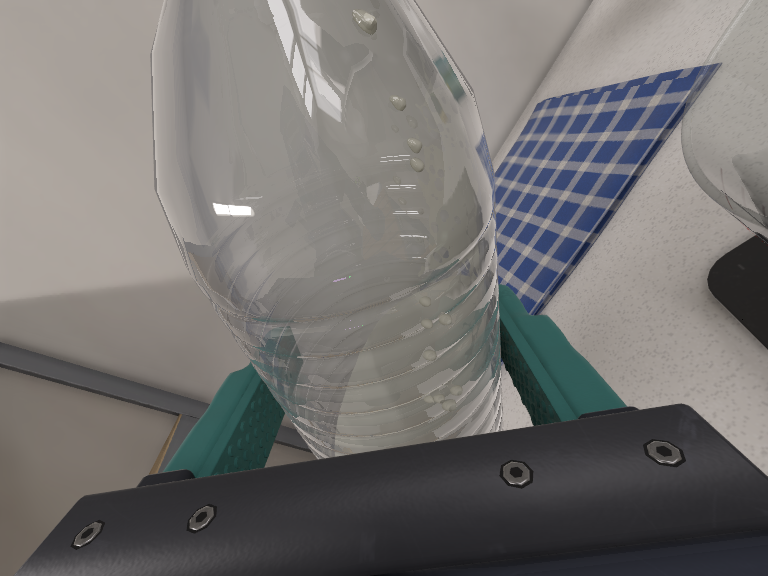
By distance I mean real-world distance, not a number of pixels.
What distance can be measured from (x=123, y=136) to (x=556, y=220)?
515 millimetres

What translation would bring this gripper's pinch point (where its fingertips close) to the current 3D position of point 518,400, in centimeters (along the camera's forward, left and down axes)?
(17.3, -11.9, 8.5)

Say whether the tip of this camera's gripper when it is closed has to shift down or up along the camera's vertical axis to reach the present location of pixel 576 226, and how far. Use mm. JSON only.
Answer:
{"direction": "up", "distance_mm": 75}

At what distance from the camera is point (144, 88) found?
1.407ft

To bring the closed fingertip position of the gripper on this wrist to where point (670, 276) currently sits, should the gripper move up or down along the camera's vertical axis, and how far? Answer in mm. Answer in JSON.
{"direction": "up", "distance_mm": 25}

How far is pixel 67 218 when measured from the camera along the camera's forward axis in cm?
45.7

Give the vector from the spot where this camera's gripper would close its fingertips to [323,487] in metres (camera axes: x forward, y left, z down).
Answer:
(-0.093, 0.012, 0.016)

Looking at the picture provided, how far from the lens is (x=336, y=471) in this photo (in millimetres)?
61

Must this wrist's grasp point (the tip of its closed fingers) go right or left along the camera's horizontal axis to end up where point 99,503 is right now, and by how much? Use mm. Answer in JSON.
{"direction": "left", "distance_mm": 54}

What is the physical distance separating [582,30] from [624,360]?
0.48m

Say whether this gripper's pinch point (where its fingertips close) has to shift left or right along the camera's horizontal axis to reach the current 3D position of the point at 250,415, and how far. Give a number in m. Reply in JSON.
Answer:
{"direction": "left", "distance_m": 0.042}

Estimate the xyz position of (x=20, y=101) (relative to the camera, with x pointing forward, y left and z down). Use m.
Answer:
(0.408, 0.411, -0.211)

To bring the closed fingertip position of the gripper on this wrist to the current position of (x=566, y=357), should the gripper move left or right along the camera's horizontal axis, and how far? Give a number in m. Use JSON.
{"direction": "right", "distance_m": 0.045}

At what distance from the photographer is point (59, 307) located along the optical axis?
49.1 centimetres

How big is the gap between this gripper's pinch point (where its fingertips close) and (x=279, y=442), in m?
0.59

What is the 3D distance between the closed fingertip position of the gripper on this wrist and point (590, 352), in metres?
0.21

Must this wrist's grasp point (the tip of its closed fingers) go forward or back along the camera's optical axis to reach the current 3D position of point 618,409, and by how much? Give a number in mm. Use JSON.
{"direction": "back", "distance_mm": 78}

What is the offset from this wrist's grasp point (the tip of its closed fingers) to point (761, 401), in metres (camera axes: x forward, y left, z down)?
(0.040, -0.198, 0.044)

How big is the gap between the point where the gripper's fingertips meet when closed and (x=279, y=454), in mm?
617

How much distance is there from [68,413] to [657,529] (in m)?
0.73
